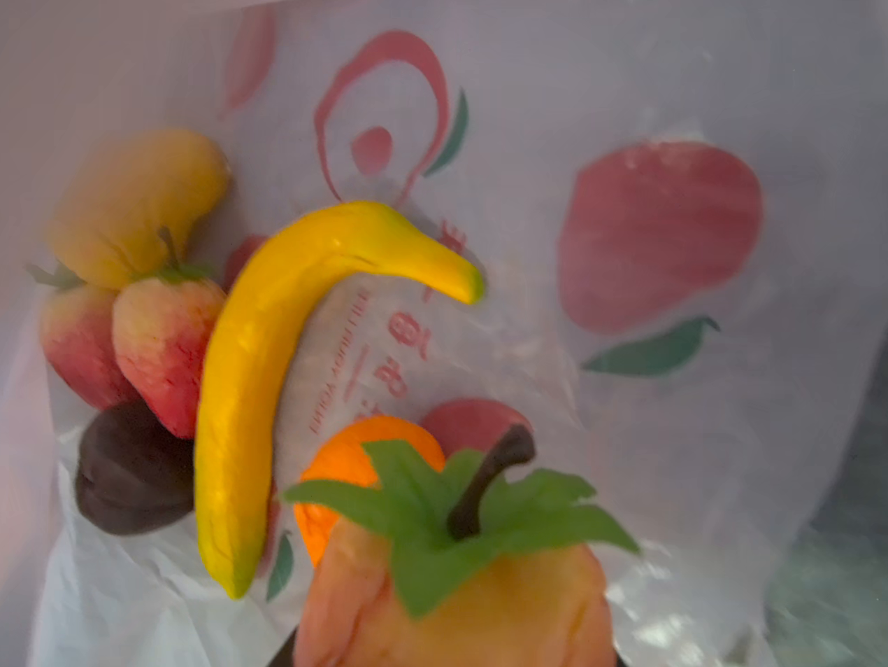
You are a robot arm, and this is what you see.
If a waterline drawn on the image rose steadily from its bottom edge, which of the yellow banana or the yellow-orange fruit at (133, 199) would it reach last?
the yellow-orange fruit
If a pan meant to centre the yellow-orange fruit at (133, 199) went the right way but far too far, which edge of the view would the yellow-orange fruit at (133, 199) drift toward, right or left?
right
Which side of the yellow-orange fruit at (133, 199) would you tap to send it away from the middle of the picture, right or left?
right
Someone sees this photo directly on a screen. Which half, right or left, should they look at to find the dark brown fruit at (126, 474)?
left
